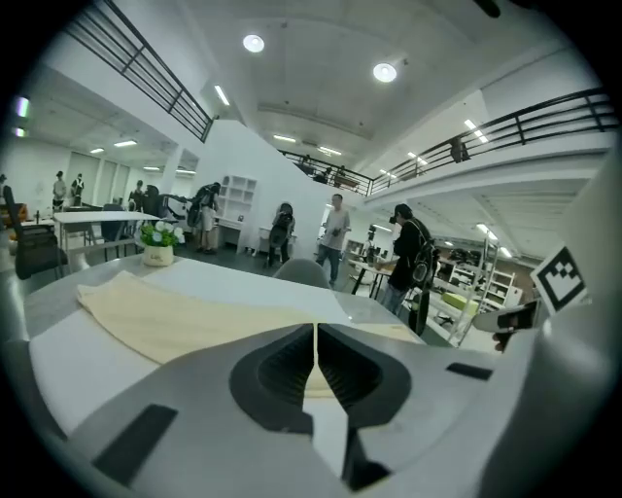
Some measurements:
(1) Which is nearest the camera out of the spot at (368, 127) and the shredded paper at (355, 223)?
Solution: Not in view
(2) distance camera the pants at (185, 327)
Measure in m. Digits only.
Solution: 0.23
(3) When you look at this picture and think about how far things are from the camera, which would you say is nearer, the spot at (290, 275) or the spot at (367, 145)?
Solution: spot at (290, 275)
